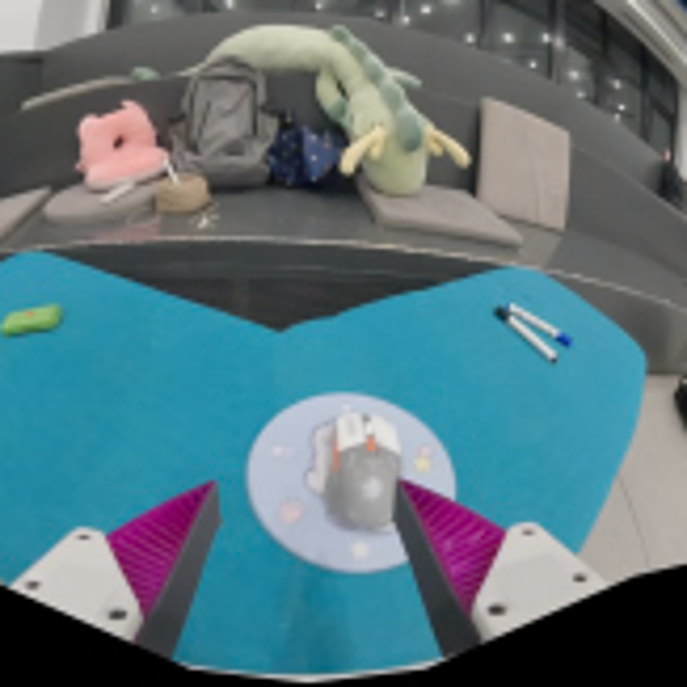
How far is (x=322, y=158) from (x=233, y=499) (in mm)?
989

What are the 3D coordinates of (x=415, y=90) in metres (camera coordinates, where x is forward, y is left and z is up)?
(1.065, -0.278, 0.894)

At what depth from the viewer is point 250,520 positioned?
281 millimetres

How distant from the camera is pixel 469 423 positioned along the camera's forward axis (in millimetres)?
409

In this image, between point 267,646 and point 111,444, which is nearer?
point 267,646

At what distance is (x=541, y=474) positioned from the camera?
1.176 feet

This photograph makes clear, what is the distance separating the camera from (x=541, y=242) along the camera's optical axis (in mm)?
1101

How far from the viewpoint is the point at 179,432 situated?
34.0 cm

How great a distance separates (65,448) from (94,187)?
3.084ft

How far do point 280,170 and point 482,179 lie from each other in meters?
0.734

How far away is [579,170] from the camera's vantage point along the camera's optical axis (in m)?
1.258

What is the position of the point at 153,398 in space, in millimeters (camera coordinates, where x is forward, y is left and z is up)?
(369, 209, -61)

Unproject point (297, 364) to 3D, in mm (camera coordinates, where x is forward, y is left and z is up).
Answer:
(449, 56, -26)

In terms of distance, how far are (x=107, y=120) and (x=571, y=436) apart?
1.420 meters

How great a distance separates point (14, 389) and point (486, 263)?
0.967m

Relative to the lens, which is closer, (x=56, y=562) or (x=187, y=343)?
(x=56, y=562)

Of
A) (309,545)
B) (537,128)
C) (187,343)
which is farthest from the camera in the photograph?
(537,128)

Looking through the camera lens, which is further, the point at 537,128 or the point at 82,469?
the point at 537,128

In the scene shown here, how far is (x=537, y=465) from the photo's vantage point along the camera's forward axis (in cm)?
36.8

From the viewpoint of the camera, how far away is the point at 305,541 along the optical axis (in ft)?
0.884

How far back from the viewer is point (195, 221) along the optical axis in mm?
807

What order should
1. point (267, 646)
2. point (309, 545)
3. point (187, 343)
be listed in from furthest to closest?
1. point (187, 343)
2. point (309, 545)
3. point (267, 646)

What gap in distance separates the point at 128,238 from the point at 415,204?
771 millimetres
